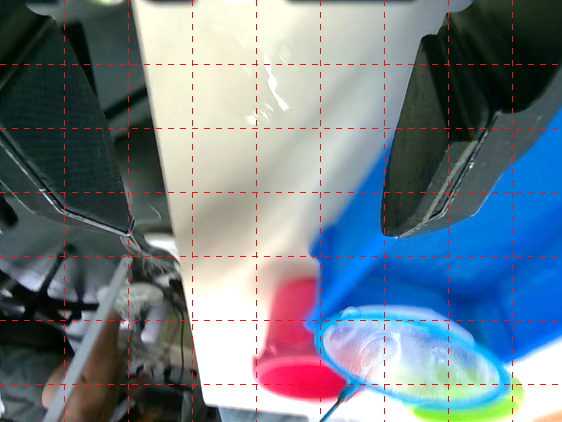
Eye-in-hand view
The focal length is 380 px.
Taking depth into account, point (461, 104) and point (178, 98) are 21.9 centimetres apart.
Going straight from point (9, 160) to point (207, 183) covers 24.7 centimetres.
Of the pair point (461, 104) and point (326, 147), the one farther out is point (326, 147).
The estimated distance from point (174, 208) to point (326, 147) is 15.0 centimetres.
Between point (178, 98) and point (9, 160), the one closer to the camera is point (9, 160).
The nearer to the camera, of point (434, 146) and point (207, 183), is point (434, 146).
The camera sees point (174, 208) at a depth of 33.6 centimetres.
